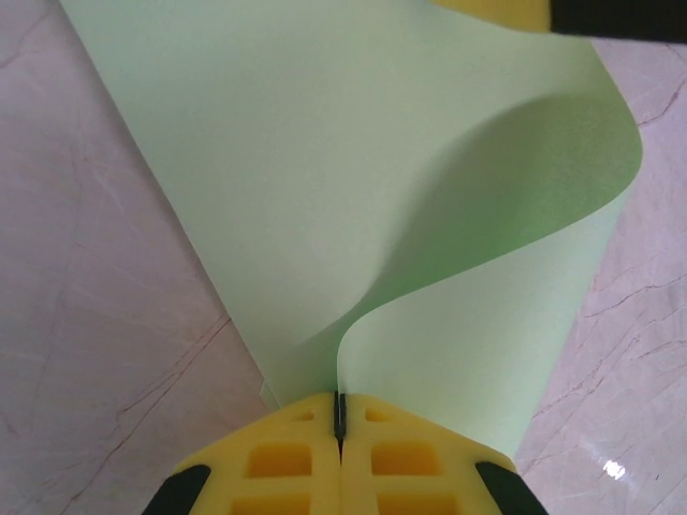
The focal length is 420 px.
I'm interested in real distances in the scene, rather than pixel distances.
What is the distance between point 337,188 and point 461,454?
52mm

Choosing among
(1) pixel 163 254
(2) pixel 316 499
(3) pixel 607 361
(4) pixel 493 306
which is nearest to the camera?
(2) pixel 316 499

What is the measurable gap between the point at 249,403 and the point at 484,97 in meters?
0.084

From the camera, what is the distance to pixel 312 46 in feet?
0.251

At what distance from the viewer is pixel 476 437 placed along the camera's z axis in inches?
4.49

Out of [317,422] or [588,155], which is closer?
[317,422]

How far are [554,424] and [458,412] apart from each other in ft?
0.134

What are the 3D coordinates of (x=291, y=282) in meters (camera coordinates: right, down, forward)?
(-0.009, 0.005, 0.084)

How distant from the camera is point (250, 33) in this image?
0.072 metres

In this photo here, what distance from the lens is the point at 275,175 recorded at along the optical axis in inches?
3.10

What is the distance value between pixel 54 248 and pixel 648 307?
0.162 metres

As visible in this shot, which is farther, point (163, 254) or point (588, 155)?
point (588, 155)

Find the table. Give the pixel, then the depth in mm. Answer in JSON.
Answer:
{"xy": [86, 322], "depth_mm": 72}

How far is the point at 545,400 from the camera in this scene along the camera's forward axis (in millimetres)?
123

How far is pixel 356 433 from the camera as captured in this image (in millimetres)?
71

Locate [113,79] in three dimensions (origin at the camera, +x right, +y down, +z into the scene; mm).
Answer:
(-36, -29, 67)

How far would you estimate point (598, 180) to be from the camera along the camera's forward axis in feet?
0.365

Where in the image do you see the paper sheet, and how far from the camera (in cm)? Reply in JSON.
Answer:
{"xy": [322, 162], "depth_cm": 8.2}

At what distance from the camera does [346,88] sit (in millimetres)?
81
